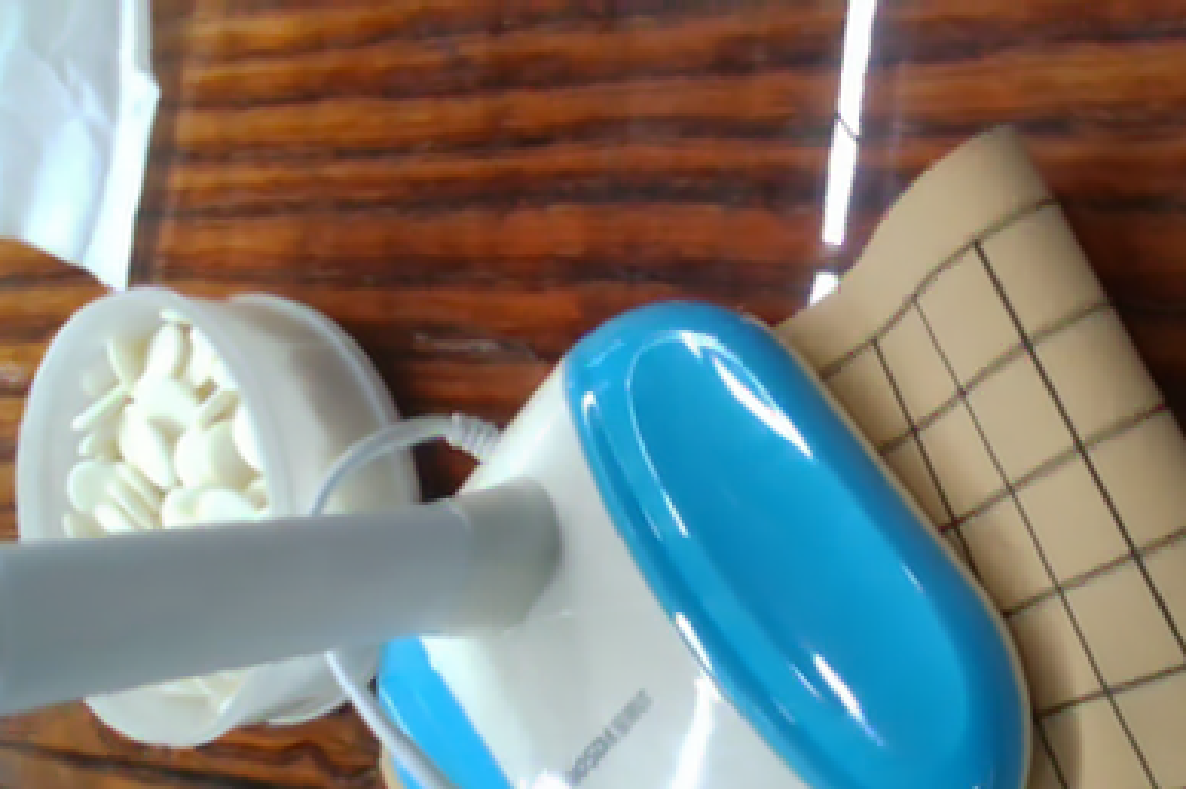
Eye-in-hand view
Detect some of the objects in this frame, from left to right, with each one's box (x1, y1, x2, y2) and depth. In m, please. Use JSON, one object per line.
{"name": "white plastic container", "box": [15, 287, 419, 746], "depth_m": 0.375}
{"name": "white round tablet", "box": [67, 462, 116, 511], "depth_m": 0.416}
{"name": "white round tablet", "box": [107, 339, 147, 388], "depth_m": 0.403}
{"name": "white round tablet", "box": [119, 410, 177, 489], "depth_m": 0.401}
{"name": "white round tablet", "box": [131, 373, 199, 434], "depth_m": 0.395}
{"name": "white round tablet", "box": [144, 324, 190, 379], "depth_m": 0.395}
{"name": "white round tablet", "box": [186, 330, 220, 388], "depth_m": 0.388}
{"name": "white round tablet", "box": [196, 486, 257, 523], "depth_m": 0.382}

